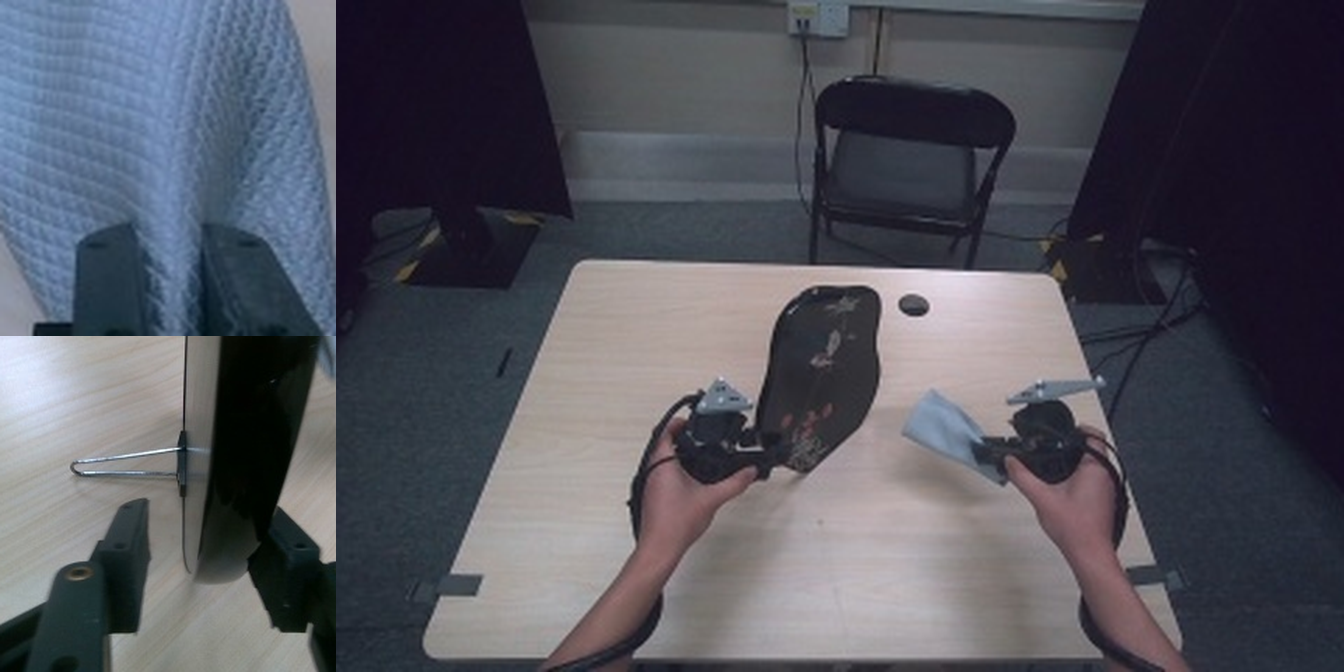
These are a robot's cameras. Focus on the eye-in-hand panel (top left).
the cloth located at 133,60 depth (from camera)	4.1 inches.
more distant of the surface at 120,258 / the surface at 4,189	The surface at 4,189.
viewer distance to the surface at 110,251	3.6 inches.
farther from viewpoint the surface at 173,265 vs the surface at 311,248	The surface at 311,248.
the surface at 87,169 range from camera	4.3 inches.
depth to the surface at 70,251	4.3 inches.
